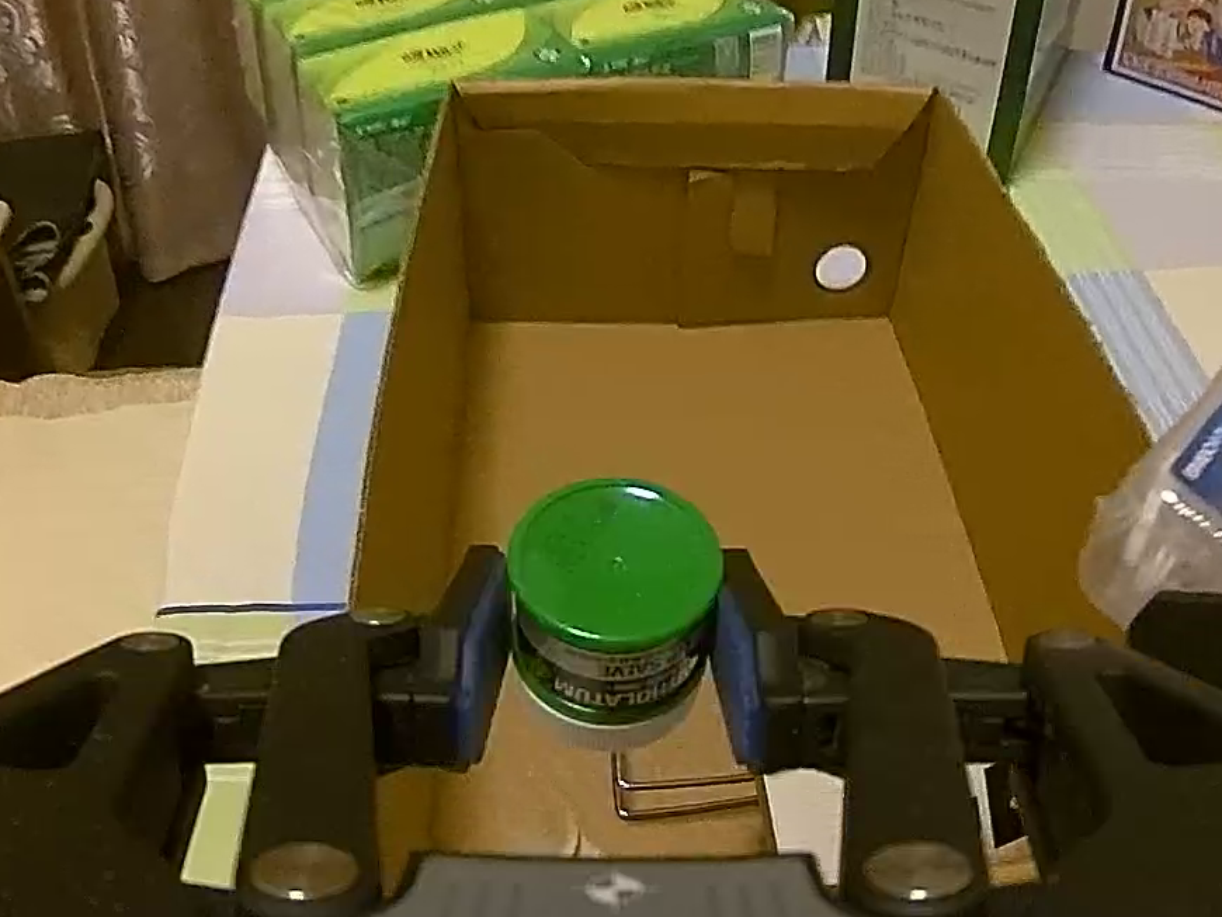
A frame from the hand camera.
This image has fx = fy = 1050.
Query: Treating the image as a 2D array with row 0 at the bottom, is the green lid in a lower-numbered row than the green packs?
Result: yes
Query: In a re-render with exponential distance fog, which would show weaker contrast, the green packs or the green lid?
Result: the green packs
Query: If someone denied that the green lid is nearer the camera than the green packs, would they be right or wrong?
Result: wrong
